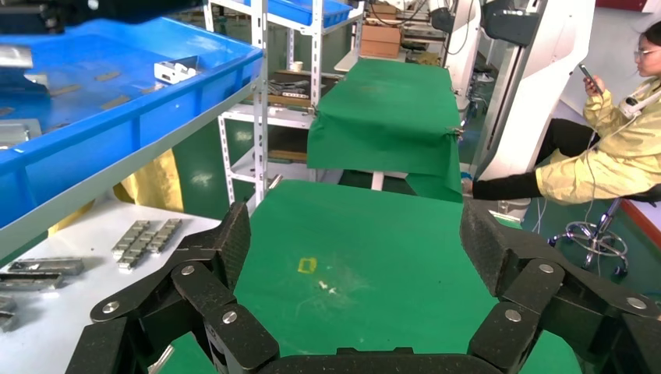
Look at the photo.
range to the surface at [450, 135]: 98.7cm
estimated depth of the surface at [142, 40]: 57.1cm
